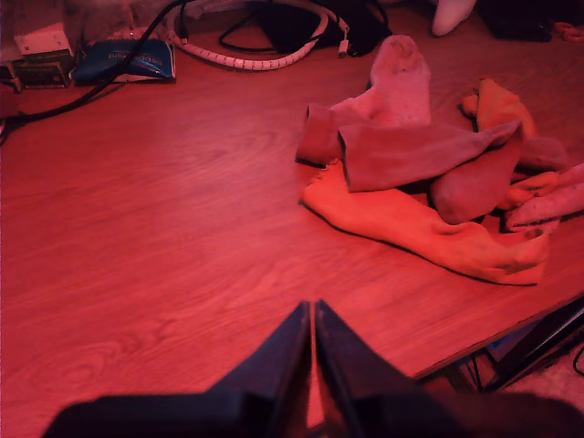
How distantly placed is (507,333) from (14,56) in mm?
569

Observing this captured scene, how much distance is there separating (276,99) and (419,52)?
0.213 metres

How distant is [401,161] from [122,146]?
0.932 feet

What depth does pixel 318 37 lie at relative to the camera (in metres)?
0.566

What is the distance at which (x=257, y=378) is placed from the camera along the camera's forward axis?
8.5cm

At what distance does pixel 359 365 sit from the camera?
8.9 centimetres

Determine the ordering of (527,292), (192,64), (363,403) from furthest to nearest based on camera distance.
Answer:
(192,64)
(527,292)
(363,403)

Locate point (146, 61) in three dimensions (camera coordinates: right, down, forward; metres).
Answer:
(-0.181, -0.193, 0.494)

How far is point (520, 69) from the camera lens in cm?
53.1

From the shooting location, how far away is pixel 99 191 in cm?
38.6

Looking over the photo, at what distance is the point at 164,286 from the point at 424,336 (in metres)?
0.201

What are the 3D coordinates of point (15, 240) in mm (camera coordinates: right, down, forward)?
(-238, 14, 349)

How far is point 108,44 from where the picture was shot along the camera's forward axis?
1.654ft

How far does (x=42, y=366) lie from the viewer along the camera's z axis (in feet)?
0.929

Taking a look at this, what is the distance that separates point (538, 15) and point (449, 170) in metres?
0.418

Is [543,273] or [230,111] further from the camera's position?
[230,111]

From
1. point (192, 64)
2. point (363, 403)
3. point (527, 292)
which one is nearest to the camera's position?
point (363, 403)

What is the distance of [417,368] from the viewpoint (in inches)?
11.35

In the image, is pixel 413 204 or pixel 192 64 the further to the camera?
pixel 192 64

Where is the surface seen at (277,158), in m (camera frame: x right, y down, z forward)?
(-0.021, -0.067, 0.420)

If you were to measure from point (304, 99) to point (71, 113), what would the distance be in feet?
0.852

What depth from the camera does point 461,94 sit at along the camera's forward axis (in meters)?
0.496

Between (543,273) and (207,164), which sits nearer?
(543,273)
